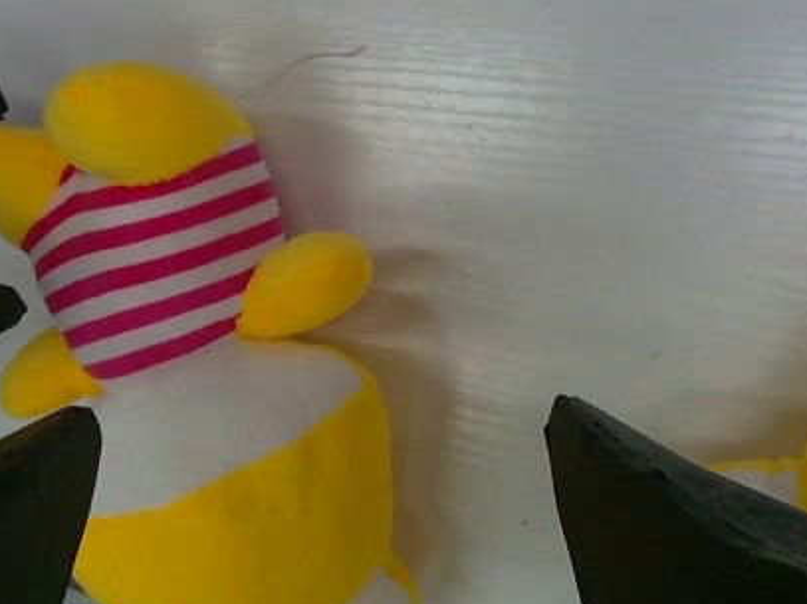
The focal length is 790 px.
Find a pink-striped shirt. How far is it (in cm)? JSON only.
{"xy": [143, 268], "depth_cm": 22.0}
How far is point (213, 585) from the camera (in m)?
0.215
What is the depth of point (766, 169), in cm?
22.1
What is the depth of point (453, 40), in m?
0.247
